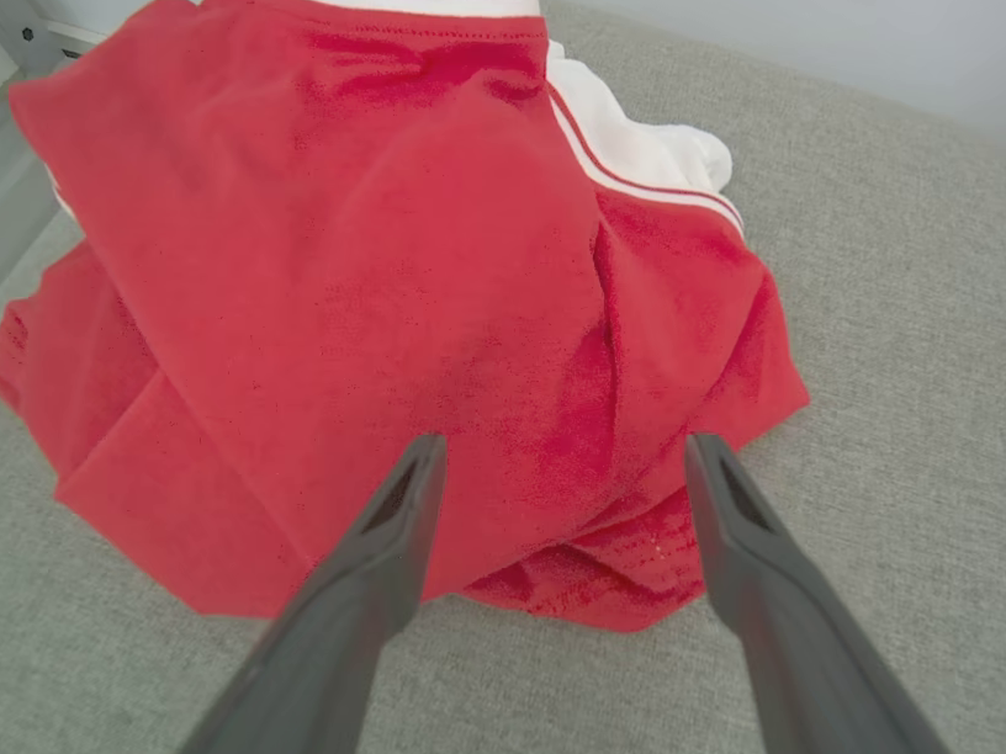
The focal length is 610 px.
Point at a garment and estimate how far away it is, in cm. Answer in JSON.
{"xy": [364, 270], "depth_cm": 14.1}
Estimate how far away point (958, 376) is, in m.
0.185
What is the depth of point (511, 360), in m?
0.139
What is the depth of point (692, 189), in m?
0.187
